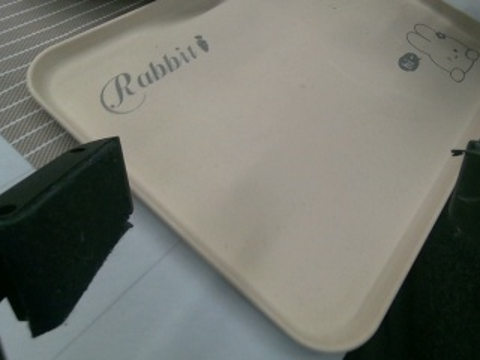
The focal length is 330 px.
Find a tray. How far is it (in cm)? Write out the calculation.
Location: (288, 108)
Edges: (101, 27), (439, 209)
Size in the image = √((439 - 101)² + (209 - 27)²) = 384 px
Real size ≈ 27.3 cm
Depth = focal length × real size / size in the image = 330 × 27.3 / 384 = 23.5 cm
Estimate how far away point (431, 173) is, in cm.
24.3
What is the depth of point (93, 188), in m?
0.073
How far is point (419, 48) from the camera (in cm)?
32.1
